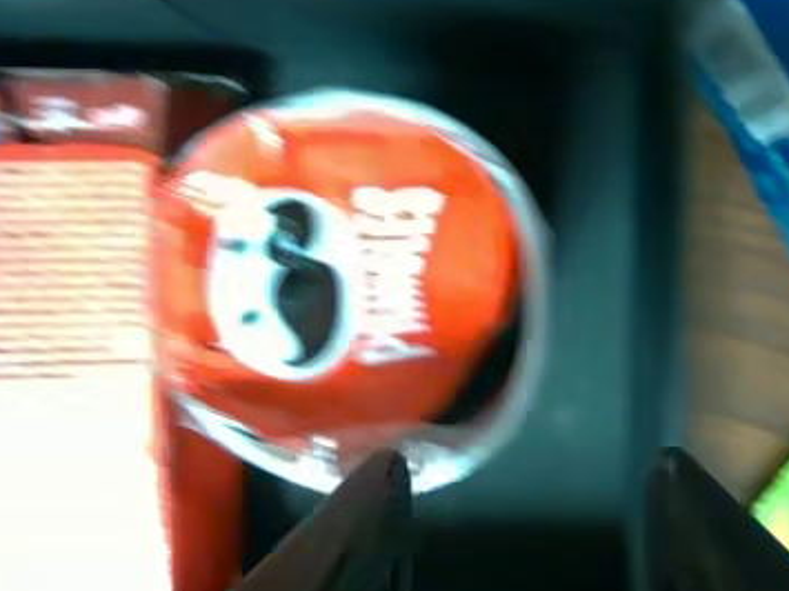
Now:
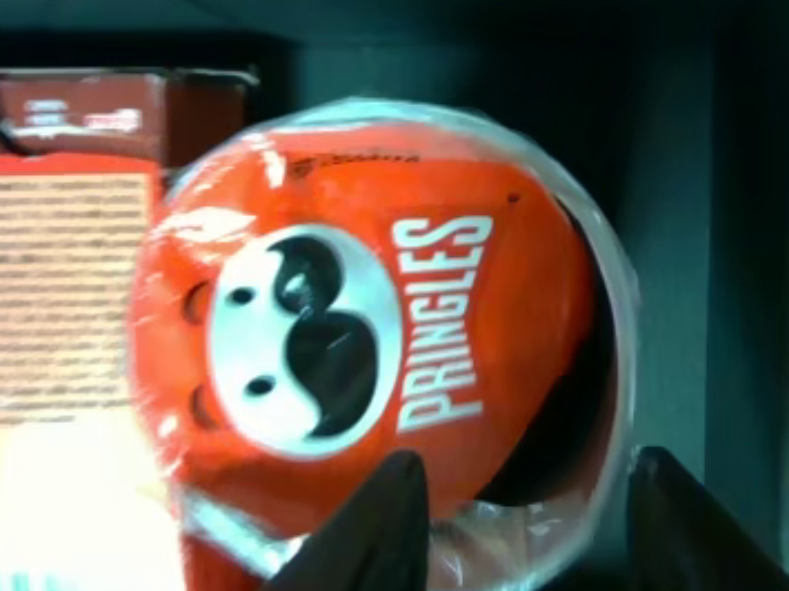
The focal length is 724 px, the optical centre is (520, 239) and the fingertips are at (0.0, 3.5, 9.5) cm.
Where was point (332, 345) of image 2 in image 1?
[309, 290]
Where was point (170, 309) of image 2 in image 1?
[177, 254]
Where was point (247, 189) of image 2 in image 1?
[241, 159]
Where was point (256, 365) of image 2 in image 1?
[247, 301]
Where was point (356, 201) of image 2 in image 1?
[331, 173]
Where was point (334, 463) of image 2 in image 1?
[308, 386]
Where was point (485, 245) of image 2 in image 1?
[434, 216]
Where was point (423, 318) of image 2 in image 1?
[382, 272]
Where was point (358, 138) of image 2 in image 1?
[333, 121]
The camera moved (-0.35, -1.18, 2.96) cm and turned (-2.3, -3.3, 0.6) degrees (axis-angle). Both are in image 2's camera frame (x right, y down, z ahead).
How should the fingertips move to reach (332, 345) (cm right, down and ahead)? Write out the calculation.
Match in image 1: (309, 290)
Lens distortion: small
Without the rotation = (309, 290) rotated by (2.3, 3.3, -0.6) degrees = (354, 262)
Shift in y = 262 - 345 = -83 px
Pixels from centre = 262 - 239 = 23 px
Depth = (focal length * move down - pixels from centre * move ahead) / shift = (724 * (-1.18) - 23 * 2.96) / (-83) = (-854.32 - 68.08) / (-83) = -922.4 / (-83) = 11.1 cm
Right of the camera = (x - centre x) * depth / focal length = (332 - 520) * 11.1 / 724 = -2.9 cm
Down from the camera = (y - centre y) * depth / focal length = (345 - 239) * 11.1 / 724 = 1.6 cm
From the fingertips = (right, down, depth) - fingertips = (-2.9, 1.6, 11.1) - (0.0, 3.5, 9.5) = (-2.9, -1.9, 1.6) cm
Would closing now pinch that exact spot? no
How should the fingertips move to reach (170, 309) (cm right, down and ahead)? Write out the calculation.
Match in image 1: (177, 254)
Lens distortion: small
Without the rotation = (177, 254) rotated by (2.3, 3.3, -0.6) degrees = (227, 228)
Shift in y = 228 - 309 = -81 px
Pixels from centre = 228 - 239 = -11 px
Depth = (focal length * move down - pixels from centre * move ahead) / shift = (724 * (-1.18) - (-11) * 2.96) / (-81) = (-854.32 - (-32.56)) / (-81) = -821.76 / (-81) = 10.1 cm
Right of the camera = (x - centre x) * depth / focal length = (170 - 520) * 10.1 / 724 = -4.9 cm
Down from the camera = (y - centre y) * depth / focal length = (309 - 239) * 10.1 / 724 = 1.0 cm
From the fingertips = (right, down, depth) - fingertips = (-4.9, 1.0, 10.1) - (0.0, 3.5, 9.5) = (-4.9, -2.5, 0.6) cm
Would closing now pinch that exact spot? no
